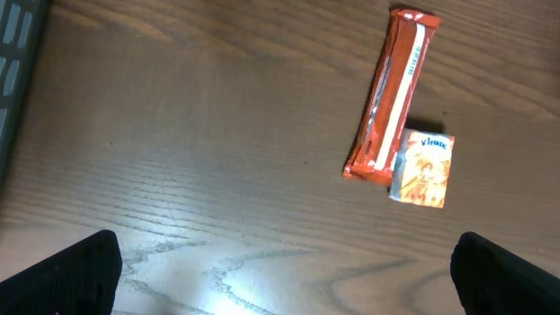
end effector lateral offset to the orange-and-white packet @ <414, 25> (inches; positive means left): -5.1
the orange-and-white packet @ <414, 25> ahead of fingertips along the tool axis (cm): 28.4
